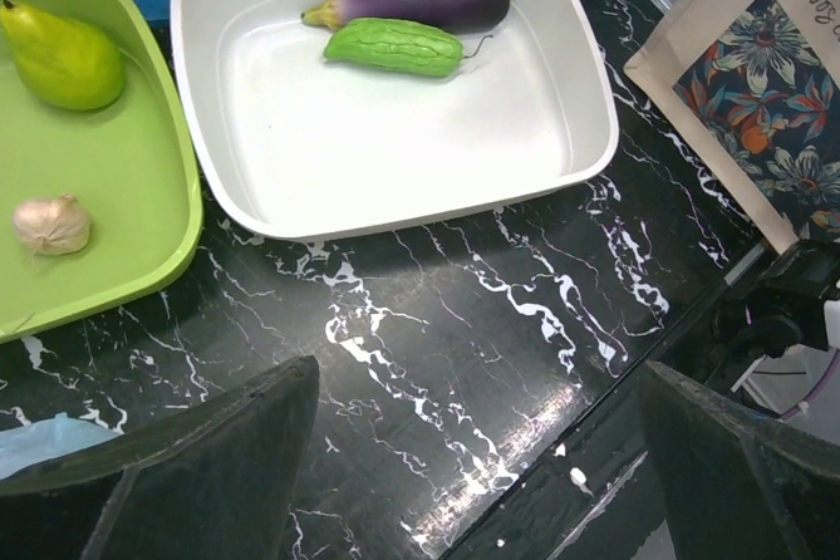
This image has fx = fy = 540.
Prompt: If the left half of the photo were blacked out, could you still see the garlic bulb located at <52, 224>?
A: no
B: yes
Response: A

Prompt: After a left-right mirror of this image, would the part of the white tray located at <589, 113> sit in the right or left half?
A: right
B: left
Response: B

